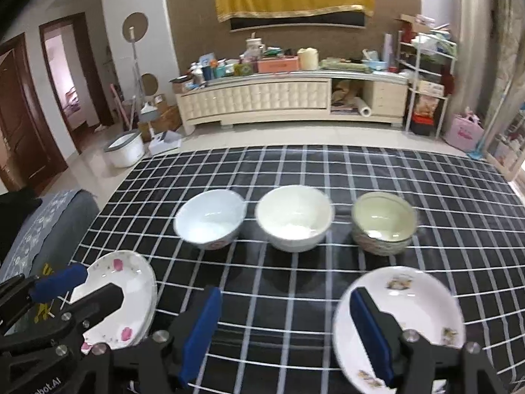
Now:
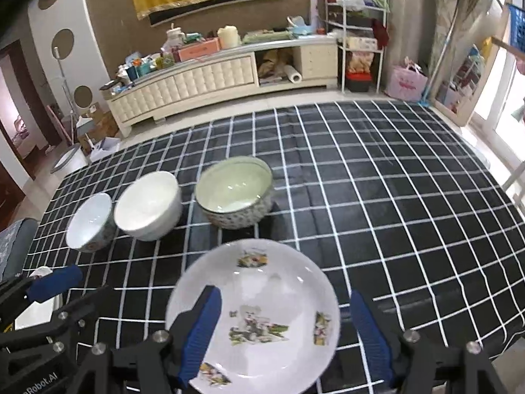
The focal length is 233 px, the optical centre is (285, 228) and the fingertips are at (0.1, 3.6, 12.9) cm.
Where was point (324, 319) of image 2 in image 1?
[451, 333]
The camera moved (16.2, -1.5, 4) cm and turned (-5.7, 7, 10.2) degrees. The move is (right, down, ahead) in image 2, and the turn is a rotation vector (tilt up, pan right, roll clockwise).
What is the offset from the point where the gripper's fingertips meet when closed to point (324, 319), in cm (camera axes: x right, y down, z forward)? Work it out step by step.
Match in image 1: (451, 333)
Lens distortion: too large to triangulate
Estimated depth ~ 21.0 cm
Right of the camera ~ 3.8 cm
Down from the camera ~ 8.7 cm
Offset = (right, down, depth) - fingertips = (3.8, 8.7, 21.0) - (0.1, 3.6, 12.9) = (3.7, 5.1, 8.1) cm
Is that point where the fingertips would close? no
